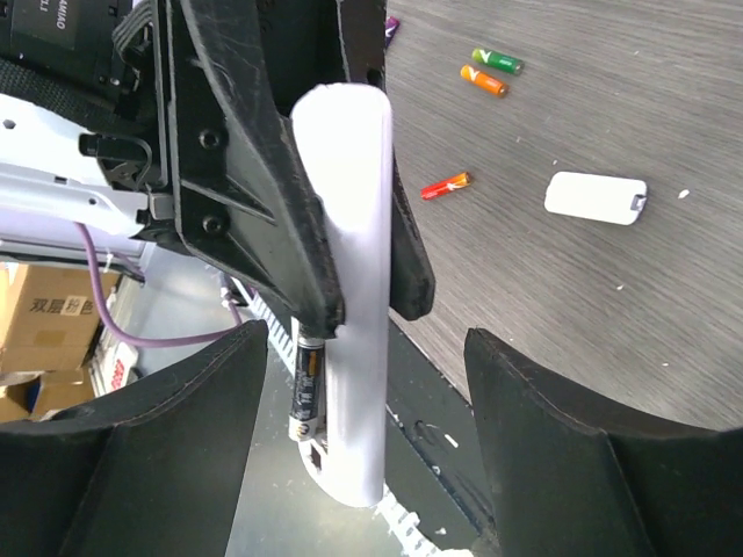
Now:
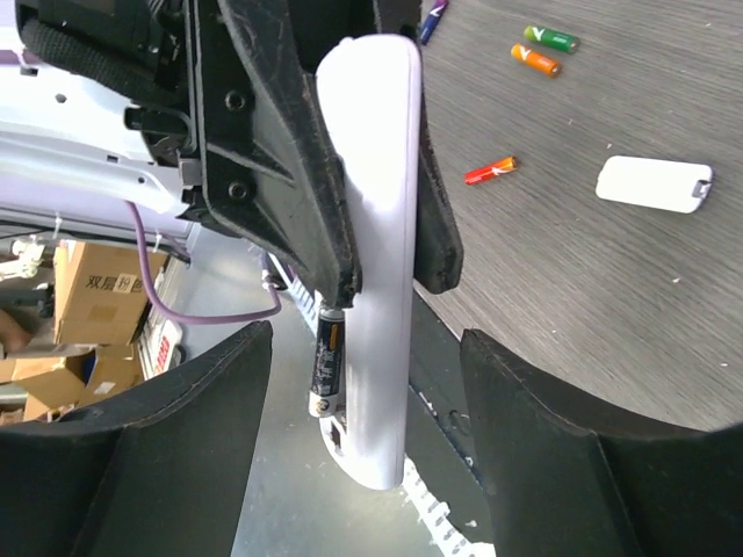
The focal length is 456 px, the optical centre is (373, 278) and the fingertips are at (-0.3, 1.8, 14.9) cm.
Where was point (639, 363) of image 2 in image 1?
[590, 367]
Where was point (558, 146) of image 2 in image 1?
[508, 163]
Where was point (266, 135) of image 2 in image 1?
[242, 172]
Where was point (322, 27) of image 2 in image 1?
[289, 67]
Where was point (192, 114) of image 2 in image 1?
[161, 149]
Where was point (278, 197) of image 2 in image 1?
[256, 233]
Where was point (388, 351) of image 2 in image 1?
[367, 374]
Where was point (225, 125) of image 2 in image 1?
[199, 162]
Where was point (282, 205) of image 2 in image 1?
[261, 241]
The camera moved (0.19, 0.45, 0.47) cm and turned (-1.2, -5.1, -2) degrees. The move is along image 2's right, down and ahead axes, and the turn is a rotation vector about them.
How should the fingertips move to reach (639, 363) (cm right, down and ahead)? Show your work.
Same point in image 1: (590, 367)
Lens distortion: small
With the camera's turn undone = (590, 367) rotated by (1.2, 5.1, 2) degrees = (638, 370)
Disparity in y = 370 - 363 = 7 px, too small to triangulate
Depth ≈ 26.1 cm
Right of the camera ≈ 15.4 cm
Down from the camera ≈ 5.0 cm
Offset = (right, down, depth) - fingertips = (15.4, 5.0, 26.1) - (-0.3, 1.8, 14.9) = (15.7, 3.2, 11.2) cm
Would closing now pinch that exact spot? no
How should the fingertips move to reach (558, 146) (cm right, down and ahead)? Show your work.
Same point in image 1: (508, 163)
Lens distortion: small
With the camera's turn undone = (508, 163) rotated by (1.2, 5.1, 2) degrees = (559, 155)
Disparity in y = 155 - 146 = 9 px, too small to triangulate
Depth ≈ 31.1 cm
Right of the camera ≈ 12.8 cm
Down from the camera ≈ -9.0 cm
Offset = (right, down, depth) - fingertips = (12.8, -9.0, 31.1) - (-0.3, 1.8, 14.9) = (13.1, -10.8, 16.2) cm
Would closing now pinch that exact spot? no
